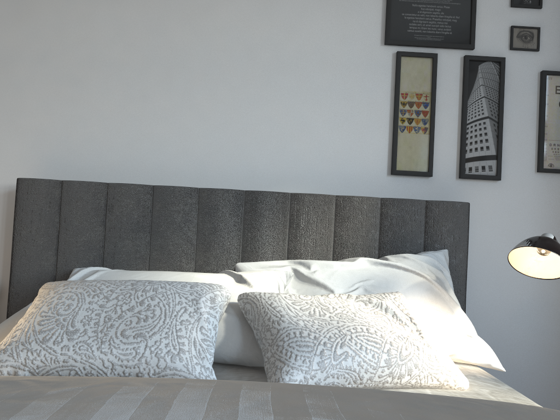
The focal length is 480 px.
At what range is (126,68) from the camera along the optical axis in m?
1.96

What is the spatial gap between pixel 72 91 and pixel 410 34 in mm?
1390

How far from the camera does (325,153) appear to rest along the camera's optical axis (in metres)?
1.96

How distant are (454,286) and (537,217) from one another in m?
0.51

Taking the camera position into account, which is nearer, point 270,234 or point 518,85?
point 270,234

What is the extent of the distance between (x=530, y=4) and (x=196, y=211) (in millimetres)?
1601

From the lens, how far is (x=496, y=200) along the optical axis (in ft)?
6.45

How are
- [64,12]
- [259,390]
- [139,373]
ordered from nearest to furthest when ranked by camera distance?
[259,390]
[139,373]
[64,12]

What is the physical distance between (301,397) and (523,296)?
148 centimetres

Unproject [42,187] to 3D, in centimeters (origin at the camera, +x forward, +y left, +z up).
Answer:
(177, 87, 12)

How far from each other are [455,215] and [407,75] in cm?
61

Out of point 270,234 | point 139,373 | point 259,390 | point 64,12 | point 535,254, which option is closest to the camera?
point 259,390

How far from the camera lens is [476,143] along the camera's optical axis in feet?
6.44

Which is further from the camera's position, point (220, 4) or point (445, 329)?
point (220, 4)

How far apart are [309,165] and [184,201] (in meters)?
0.52

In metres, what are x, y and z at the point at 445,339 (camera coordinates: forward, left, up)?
(1.44, -0.49, -0.36)

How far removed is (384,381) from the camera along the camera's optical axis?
1.13 m

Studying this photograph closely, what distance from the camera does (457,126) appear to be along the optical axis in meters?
1.98

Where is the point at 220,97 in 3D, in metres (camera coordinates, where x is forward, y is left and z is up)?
(1.97, 0.24, 0.49)

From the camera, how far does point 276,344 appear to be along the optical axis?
112 cm

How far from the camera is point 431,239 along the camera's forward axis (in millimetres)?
1793

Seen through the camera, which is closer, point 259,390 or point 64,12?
point 259,390

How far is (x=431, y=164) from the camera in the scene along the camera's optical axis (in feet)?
6.40
